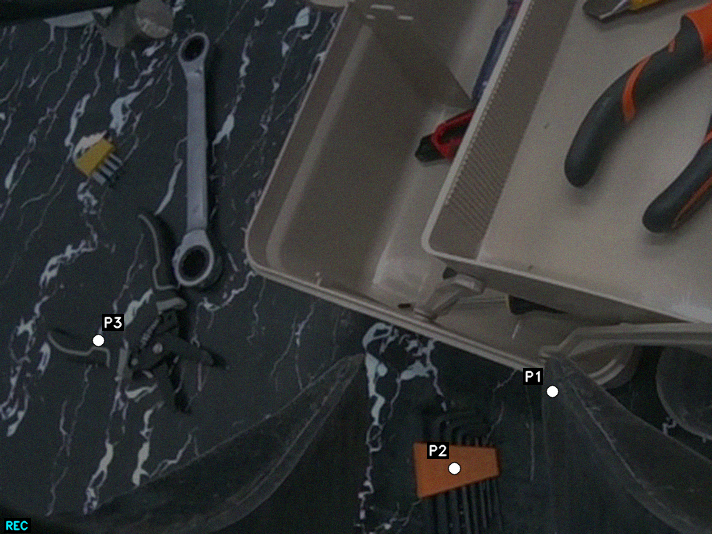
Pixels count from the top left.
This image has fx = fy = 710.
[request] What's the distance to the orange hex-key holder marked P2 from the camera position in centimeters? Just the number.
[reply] 39.9
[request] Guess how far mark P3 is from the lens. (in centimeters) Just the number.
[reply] 58.1
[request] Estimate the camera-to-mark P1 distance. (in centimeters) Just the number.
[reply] 13.9
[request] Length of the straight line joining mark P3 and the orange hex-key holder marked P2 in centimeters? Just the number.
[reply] 31.8
